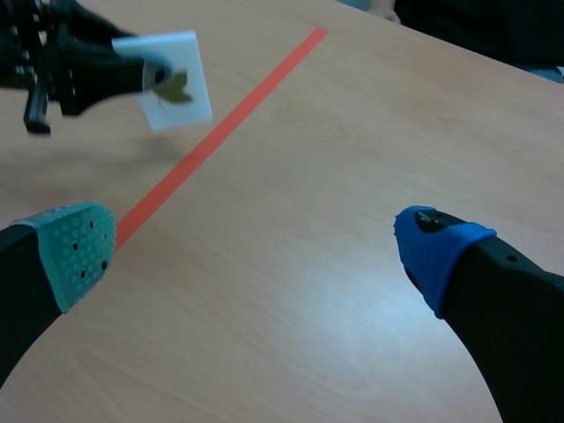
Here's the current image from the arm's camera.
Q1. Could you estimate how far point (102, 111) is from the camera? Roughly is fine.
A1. 0.40m

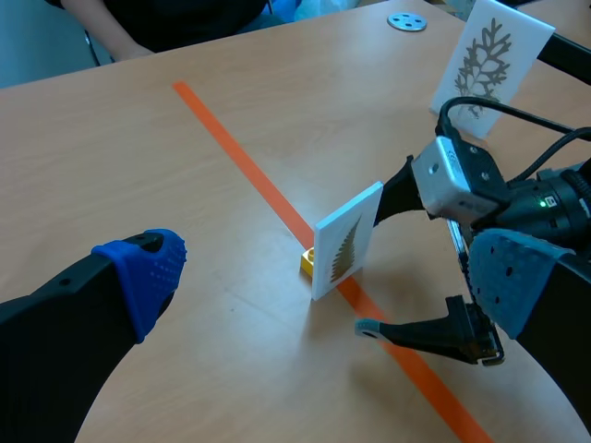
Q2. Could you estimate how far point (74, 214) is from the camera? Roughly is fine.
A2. 0.37m

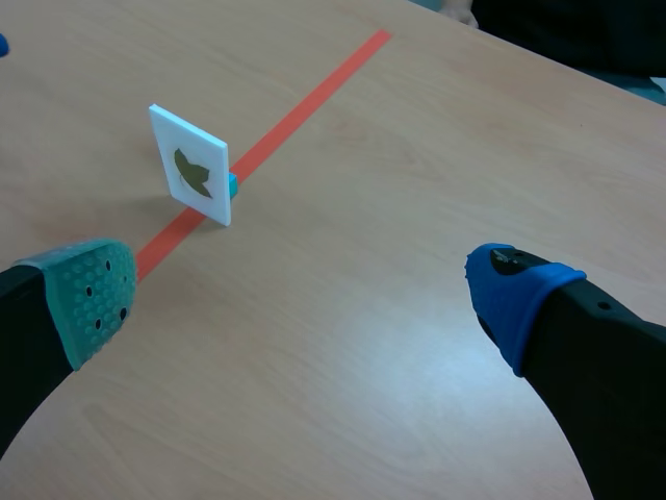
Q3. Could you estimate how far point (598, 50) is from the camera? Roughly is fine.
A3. 0.68m

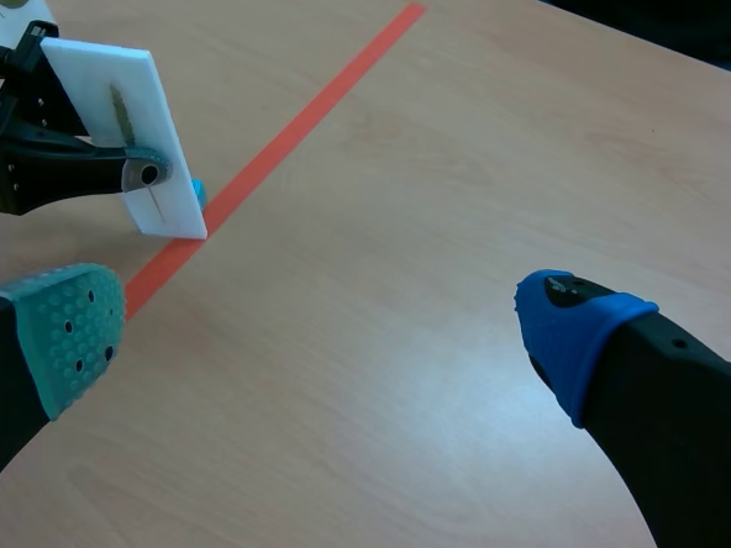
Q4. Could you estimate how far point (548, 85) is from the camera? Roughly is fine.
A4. 0.48m

